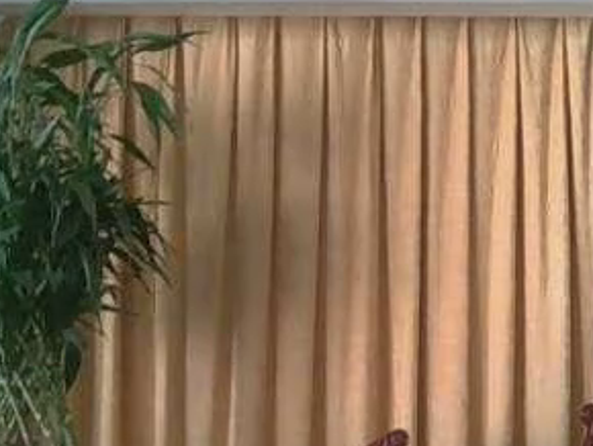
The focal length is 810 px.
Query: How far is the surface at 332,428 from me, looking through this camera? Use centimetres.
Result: 281.3 centimetres
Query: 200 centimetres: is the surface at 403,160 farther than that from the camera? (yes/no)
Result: Yes
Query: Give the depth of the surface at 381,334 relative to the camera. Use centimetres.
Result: 284.1 centimetres
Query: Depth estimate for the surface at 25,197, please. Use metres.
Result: 2.227 metres
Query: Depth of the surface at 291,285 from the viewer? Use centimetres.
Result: 291.6 centimetres
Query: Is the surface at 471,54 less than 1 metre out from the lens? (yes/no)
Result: No
